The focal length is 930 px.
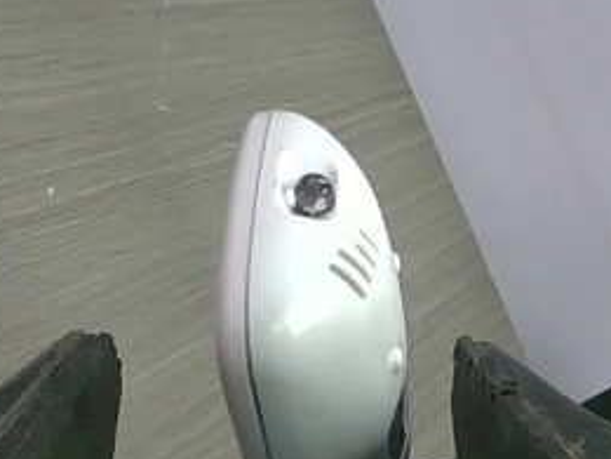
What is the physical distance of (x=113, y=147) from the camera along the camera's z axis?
0.439 metres

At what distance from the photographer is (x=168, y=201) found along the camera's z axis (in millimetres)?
455

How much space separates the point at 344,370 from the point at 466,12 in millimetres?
633

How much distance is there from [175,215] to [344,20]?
26.9 cm

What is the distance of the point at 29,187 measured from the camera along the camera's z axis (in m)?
0.392

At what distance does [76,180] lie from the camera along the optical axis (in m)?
0.413

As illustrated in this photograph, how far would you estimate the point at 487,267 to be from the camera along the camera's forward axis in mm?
707

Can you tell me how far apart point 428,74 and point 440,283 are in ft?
0.590

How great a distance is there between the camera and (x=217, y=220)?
0.479 meters

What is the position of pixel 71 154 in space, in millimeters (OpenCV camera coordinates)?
(-105, -34, 417)

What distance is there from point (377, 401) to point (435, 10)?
0.639m

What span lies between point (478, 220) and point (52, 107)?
1.314ft

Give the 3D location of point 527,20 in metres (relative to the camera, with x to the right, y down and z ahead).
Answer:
(0.164, -0.154, 0.684)

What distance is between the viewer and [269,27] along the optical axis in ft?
1.908

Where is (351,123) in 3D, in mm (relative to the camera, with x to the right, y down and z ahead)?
(31, -71, 621)

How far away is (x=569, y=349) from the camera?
2.367 ft

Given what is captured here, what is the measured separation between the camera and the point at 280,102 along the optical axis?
1.846 feet

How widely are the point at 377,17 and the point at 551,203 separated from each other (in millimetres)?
194
